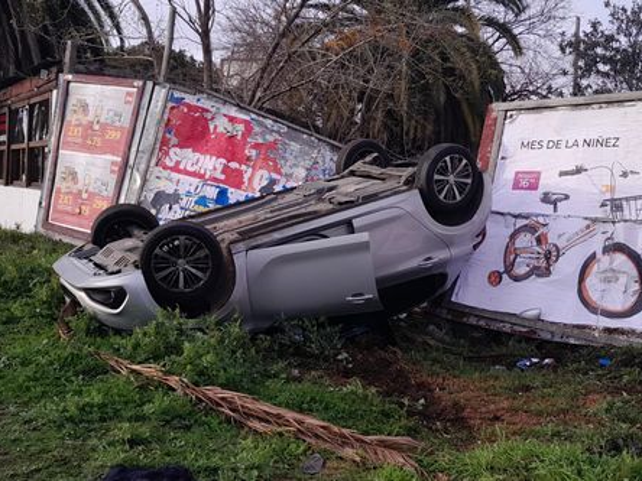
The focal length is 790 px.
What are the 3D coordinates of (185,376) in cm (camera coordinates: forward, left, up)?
(513, 87, -88)

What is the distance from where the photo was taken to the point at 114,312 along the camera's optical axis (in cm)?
603

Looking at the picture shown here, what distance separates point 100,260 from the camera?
6.61m

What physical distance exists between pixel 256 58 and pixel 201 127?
12.5ft

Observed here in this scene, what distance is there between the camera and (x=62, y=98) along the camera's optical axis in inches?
489

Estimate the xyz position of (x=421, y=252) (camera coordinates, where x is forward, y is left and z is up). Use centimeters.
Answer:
(644, -82, -9)

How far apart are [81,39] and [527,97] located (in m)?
11.3

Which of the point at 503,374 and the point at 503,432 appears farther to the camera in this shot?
the point at 503,374

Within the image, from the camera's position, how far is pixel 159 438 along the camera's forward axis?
4318 millimetres

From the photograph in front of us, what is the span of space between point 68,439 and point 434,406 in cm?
236

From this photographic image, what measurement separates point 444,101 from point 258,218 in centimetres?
1221

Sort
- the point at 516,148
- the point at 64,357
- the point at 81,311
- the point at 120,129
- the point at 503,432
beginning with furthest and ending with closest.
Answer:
the point at 120,129
the point at 516,148
the point at 81,311
the point at 64,357
the point at 503,432

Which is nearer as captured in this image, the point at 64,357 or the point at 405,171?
the point at 64,357

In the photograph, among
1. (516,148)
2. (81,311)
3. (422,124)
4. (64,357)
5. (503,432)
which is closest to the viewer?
(503,432)

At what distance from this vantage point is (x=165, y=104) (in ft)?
35.2

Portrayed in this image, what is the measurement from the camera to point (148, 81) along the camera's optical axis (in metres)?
11.1

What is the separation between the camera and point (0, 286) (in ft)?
26.7

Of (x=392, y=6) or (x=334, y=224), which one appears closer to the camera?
(x=334, y=224)

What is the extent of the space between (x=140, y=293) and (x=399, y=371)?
2058 mm

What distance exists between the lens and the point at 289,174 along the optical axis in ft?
33.8

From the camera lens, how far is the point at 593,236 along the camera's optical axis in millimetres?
6938

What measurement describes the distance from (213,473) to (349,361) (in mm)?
2399

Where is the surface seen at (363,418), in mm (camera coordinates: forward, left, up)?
(4820, -260, -1082)
